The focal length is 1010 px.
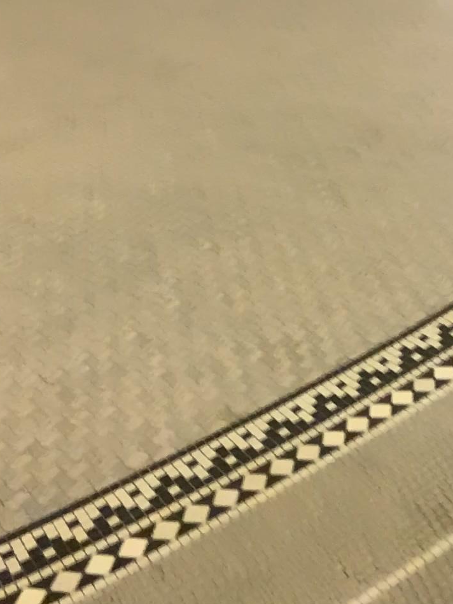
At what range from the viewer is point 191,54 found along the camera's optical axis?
4142mm

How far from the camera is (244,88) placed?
376cm

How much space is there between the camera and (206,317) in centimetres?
243

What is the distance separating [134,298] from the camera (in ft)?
8.34

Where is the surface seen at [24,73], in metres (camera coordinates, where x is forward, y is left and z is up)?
(4.13, 0.82, 0.93)

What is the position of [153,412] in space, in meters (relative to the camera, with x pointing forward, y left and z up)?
(2.14, 0.15, -0.23)

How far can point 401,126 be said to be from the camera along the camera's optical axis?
3306mm

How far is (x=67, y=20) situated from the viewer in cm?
469

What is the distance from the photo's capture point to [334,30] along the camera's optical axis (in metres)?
4.24

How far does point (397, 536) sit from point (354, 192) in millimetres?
1358

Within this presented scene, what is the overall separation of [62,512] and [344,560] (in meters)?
0.53

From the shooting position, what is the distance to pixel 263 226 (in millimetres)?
2795

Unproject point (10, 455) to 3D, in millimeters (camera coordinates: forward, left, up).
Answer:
(2076, 430, -305)

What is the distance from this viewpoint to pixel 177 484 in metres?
1.94

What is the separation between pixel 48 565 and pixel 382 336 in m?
0.89
